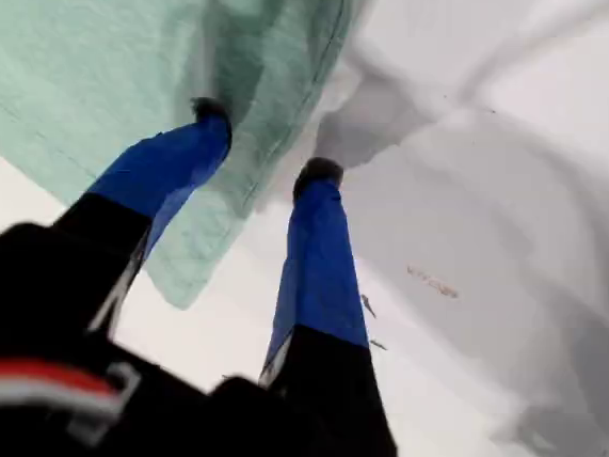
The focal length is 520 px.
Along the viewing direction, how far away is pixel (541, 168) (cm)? Around 14.2 cm.
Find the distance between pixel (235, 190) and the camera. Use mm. I'd estimate 194 mm.
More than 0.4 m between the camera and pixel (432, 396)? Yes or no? no
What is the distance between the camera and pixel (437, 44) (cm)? Around 13.6 cm.
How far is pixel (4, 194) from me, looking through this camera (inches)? Roughly 10.4 in.
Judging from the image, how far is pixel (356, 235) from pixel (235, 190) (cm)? Just about 4.9 cm.
